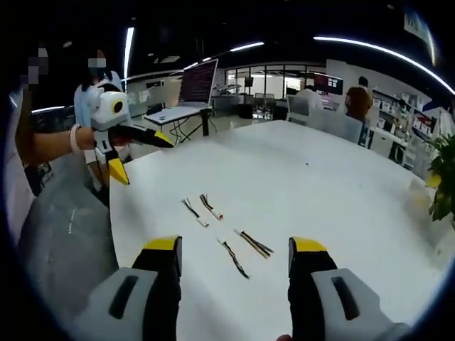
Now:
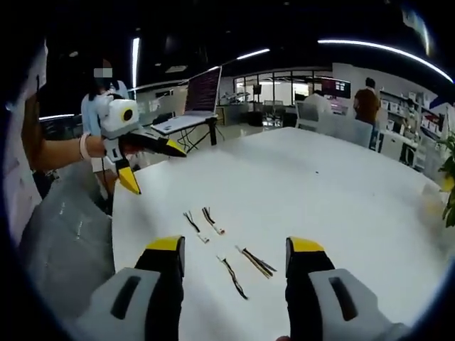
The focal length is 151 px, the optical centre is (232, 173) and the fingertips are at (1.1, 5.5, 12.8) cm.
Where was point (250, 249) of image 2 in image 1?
[247, 232]
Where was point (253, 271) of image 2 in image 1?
[252, 252]
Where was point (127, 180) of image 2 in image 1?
[117, 171]
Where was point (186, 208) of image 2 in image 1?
[184, 195]
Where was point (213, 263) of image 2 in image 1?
[214, 246]
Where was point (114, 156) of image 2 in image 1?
[104, 148]
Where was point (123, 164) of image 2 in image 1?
[112, 155]
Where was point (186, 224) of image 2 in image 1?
[185, 210]
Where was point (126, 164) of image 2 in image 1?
[115, 155]
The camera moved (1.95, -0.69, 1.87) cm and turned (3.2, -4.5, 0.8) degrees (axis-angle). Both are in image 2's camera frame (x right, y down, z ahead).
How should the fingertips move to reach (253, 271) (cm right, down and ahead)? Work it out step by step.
Match in image 1: (252, 252)
Lens distortion: too large to triangulate
Estimated depth ~ 19.4 cm
Right of the camera ~ 3.2 cm
Down from the camera ~ 14.9 cm
From the fingertips = (right, down, depth) - fingertips = (3.2, 14.9, 19.4) - (1.1, 5.5, 12.8) = (2.1, 9.4, 6.6) cm
Between the fingers? no
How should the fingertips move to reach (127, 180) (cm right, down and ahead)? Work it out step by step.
Match in image 1: (117, 171)
Lens distortion: too large to triangulate
Estimated depth ~ 20.8 cm
Right of the camera ~ -17.5 cm
Down from the camera ~ 1.1 cm
From the fingertips = (right, down, depth) - fingertips = (-17.5, 1.1, 20.8) - (1.1, 5.5, 12.8) = (-18.6, -4.4, 8.0) cm
Between the fingers? no
